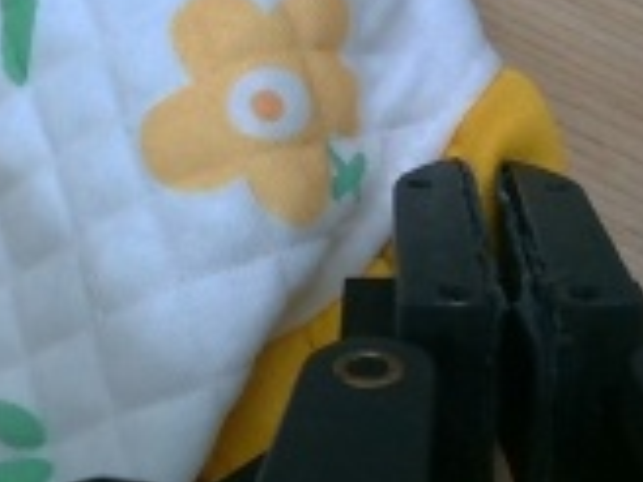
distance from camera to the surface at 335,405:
6.6 cm
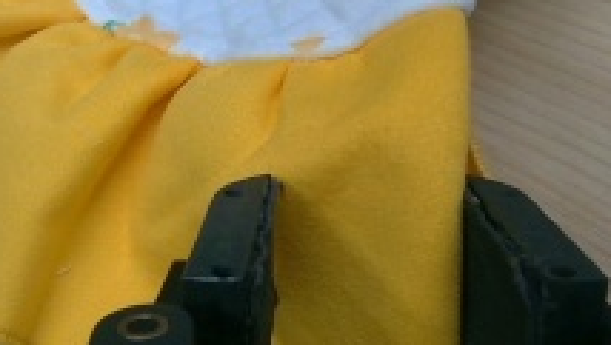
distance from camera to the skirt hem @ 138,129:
12.8 cm
